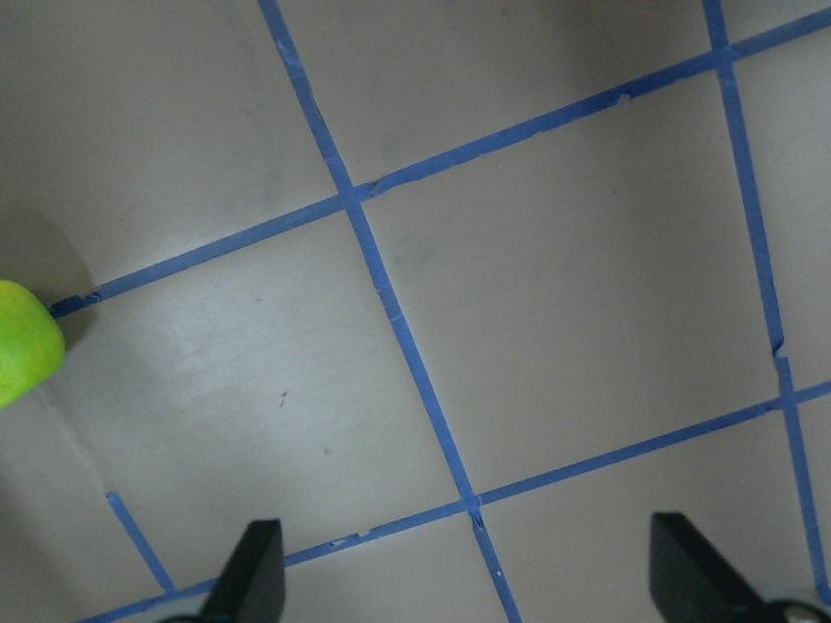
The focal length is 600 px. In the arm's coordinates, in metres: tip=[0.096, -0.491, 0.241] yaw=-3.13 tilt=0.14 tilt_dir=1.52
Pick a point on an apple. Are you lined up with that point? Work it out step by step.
Apple: pixel (33, 349)
Going straight down, the gripper lands at: (439, 305)
Gap right in the image ~ -0.239 m
Gap up in the image ~ -0.008 m
Image right, in the arm's axes = (cos(yaw), sin(yaw)) = (cos(-3.13), sin(-3.13)) = (-1.000, -0.012)
Image up, in the arm's axes = (-sin(yaw), cos(yaw)) = (0.012, -1.000)
Move = gap right * image right + gap up * image up = -0.239 * (-1.000, -0.012) + (-0.008) * (0.012, -1.000) = (0.239, 0.011) m
New position = tip + move = (0.096, -0.491) + (0.239, 0.011) = (0.335, -0.480) m
Distance to move = sqrt(0.239**2 + 0.011**2) = 0.239 m
Lined up (within 0.02 m)? 0.239 >= 0.02, so no
